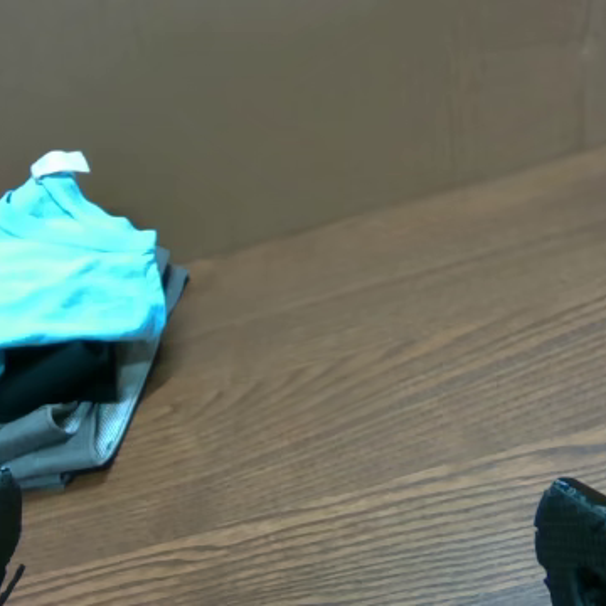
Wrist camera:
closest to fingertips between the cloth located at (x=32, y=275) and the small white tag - the cloth
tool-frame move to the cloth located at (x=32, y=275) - 17.8 cm left, 7.9 cm down, 28.6 cm forward
